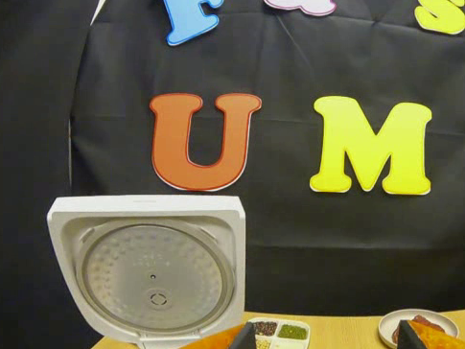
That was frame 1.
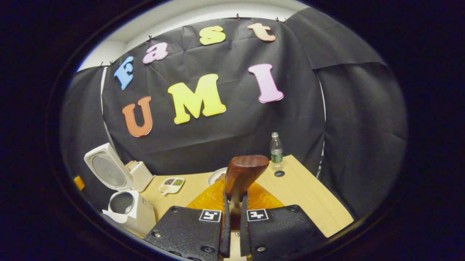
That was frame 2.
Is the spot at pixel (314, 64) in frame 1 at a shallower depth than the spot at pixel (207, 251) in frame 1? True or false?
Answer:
False.
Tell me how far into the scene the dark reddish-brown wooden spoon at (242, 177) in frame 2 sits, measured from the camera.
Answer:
Around 7.8 cm.
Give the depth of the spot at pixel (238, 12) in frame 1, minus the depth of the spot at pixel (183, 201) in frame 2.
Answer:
34.6 cm.
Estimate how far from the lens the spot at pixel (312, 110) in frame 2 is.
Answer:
Around 71.8 cm.
